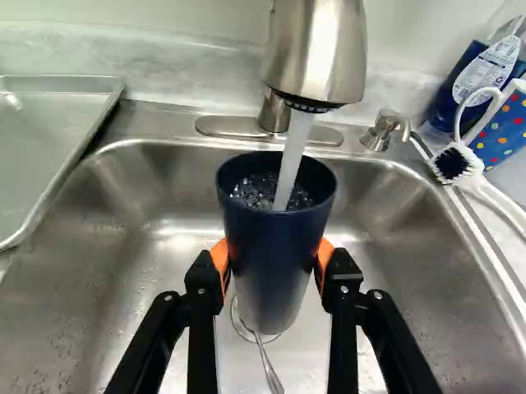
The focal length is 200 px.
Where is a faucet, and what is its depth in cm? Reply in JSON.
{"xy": [315, 61], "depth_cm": 8.1}
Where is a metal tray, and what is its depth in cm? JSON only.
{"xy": [52, 114], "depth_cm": 30.3}
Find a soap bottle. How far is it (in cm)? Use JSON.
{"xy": [481, 57], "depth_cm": 29.4}
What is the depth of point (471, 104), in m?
0.321
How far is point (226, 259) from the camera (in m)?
0.149
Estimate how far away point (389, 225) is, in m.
0.399
